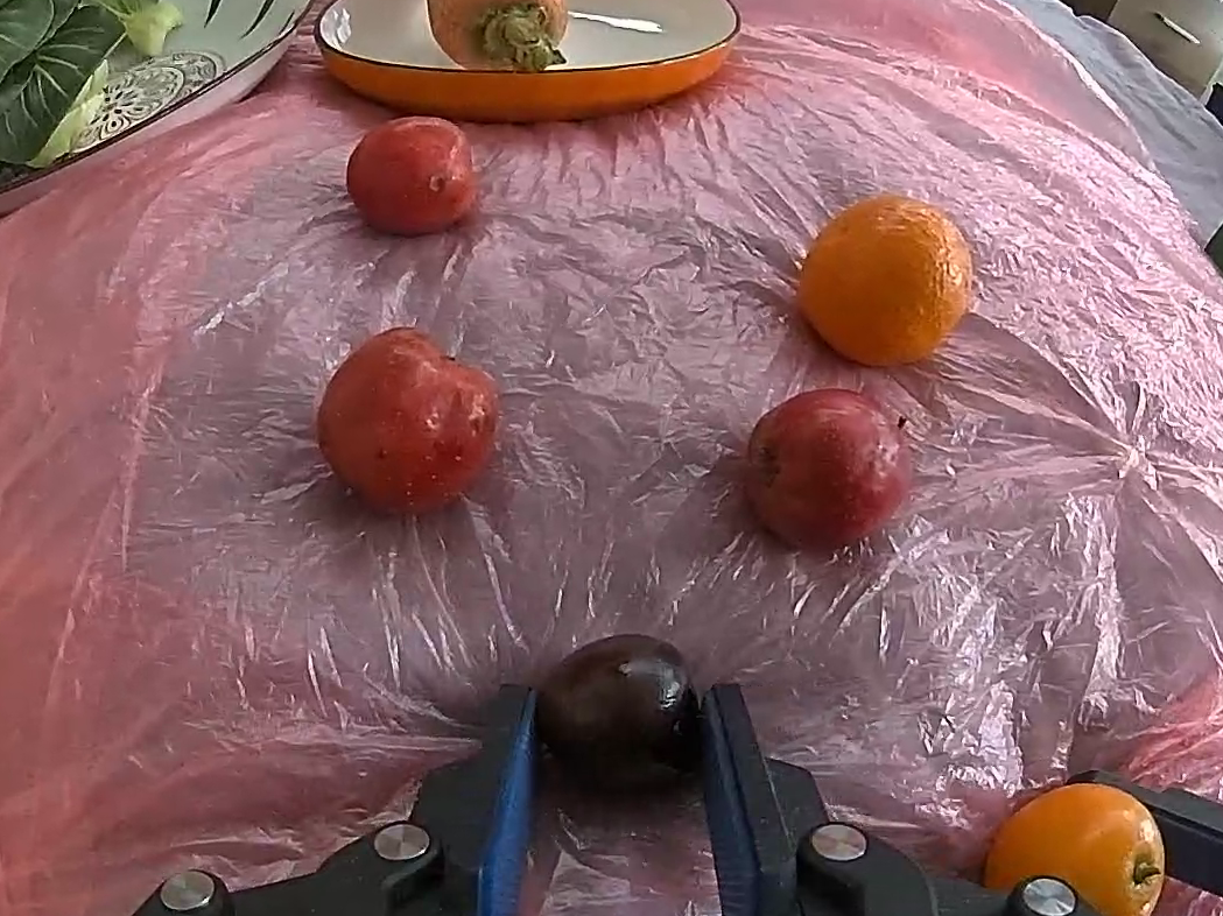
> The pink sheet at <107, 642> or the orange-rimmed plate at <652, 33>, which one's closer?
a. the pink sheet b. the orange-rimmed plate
a
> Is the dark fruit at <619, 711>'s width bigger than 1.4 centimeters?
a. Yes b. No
a
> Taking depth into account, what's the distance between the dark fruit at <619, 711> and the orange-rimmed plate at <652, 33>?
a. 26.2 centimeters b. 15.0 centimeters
a
